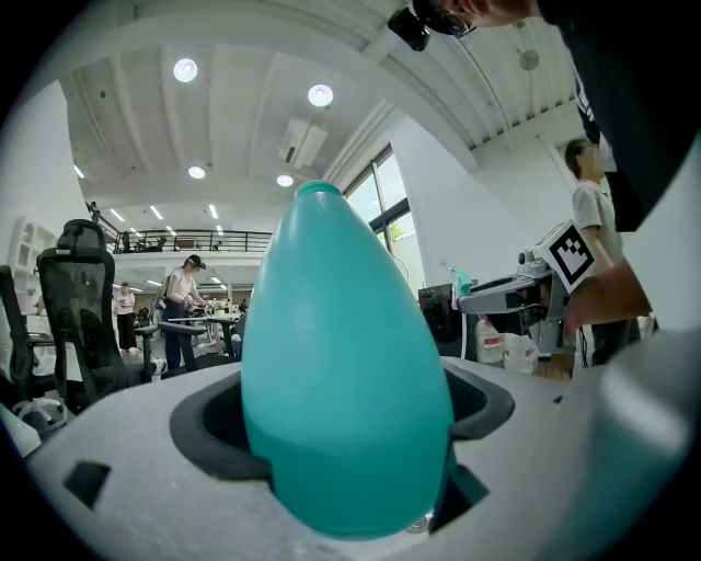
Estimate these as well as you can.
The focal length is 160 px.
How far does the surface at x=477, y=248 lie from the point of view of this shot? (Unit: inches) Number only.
79.0

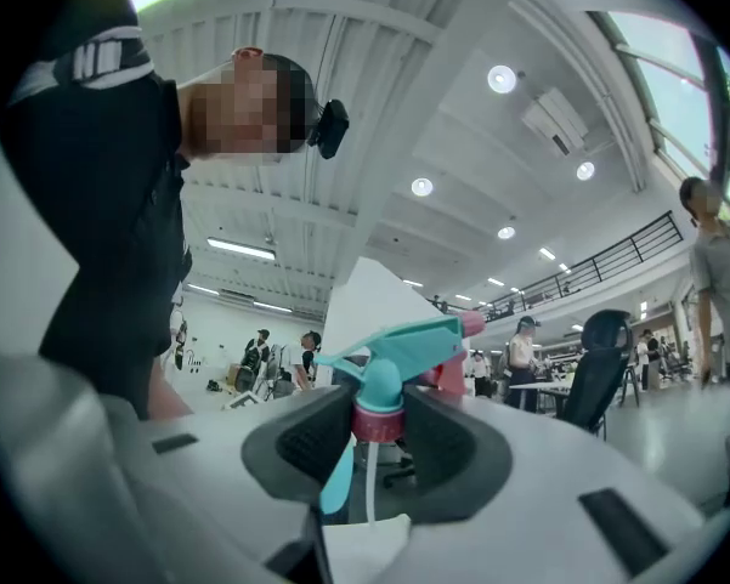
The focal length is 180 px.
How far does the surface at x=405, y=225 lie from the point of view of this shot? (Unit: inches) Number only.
231.3

